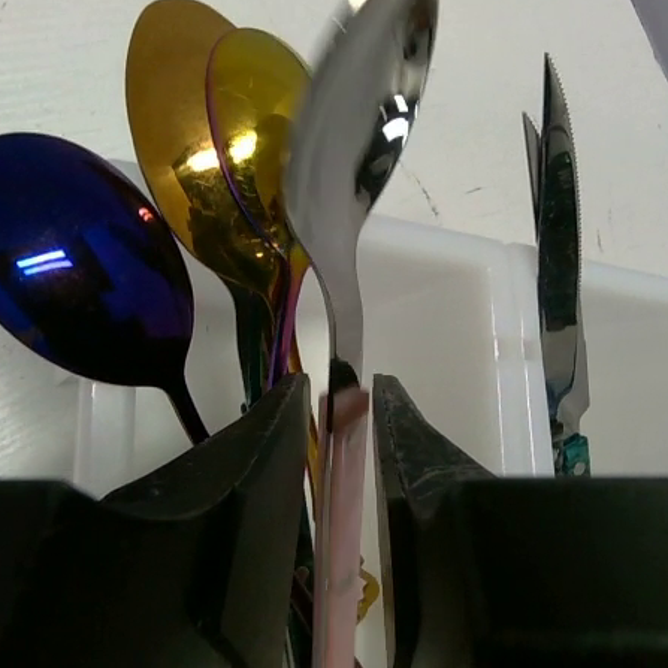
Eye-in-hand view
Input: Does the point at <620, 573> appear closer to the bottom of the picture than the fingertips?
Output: Yes
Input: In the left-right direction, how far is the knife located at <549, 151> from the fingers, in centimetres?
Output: Right by 6.0 cm
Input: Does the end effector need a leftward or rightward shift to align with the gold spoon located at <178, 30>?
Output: Left
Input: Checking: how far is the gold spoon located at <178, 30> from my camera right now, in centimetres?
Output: Approx. 12.7 cm
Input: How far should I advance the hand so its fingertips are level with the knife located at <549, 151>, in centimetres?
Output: Approx. 6.7 cm
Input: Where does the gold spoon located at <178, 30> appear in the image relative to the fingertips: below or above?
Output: Above
